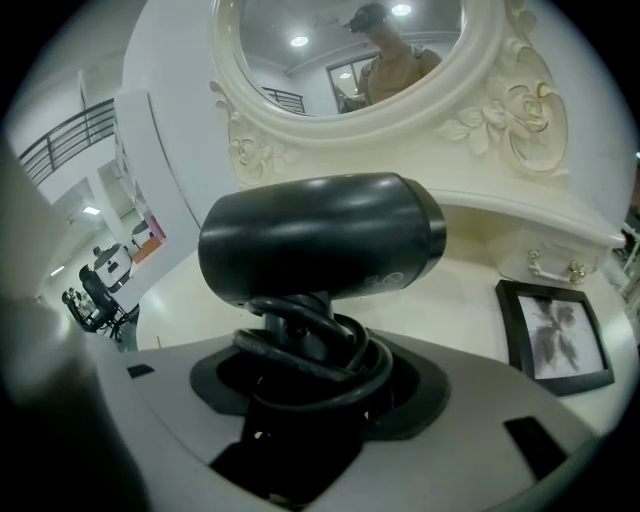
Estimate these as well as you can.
### Compute the depth of the spot at pixel (201, 150) in camera coordinates.
[A] 360 millimeters [B] 769 millimeters
[A] 360 millimeters

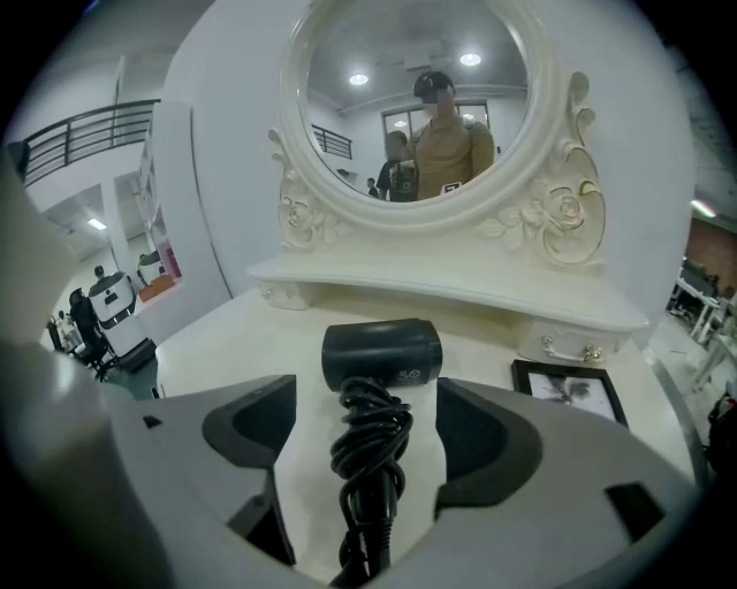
### Compute the depth of the spot at pixel (362, 307) in camera coordinates.
[A] 171 millimeters [B] 346 millimeters [C] 1419 millimeters [D] 700 millimeters
[B] 346 millimeters

